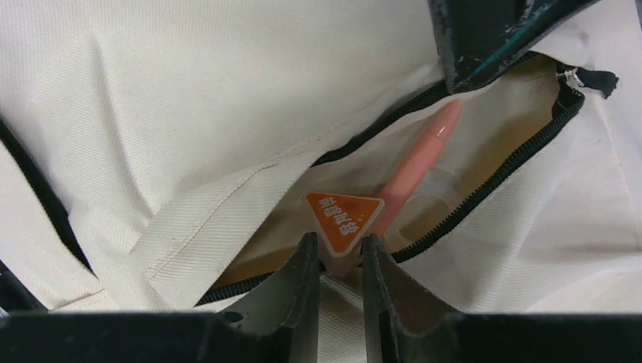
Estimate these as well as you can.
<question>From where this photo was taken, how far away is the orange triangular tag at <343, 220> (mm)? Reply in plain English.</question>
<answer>About 154 millimetres from the camera.</answer>
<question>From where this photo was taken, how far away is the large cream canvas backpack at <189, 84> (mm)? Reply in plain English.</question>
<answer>About 165 millimetres from the camera.</answer>
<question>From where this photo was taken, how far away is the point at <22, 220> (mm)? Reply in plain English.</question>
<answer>About 171 millimetres from the camera.</answer>
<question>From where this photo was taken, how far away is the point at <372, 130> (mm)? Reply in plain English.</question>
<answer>About 164 millimetres from the camera.</answer>
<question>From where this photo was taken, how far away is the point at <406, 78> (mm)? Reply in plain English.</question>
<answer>About 167 millimetres from the camera.</answer>
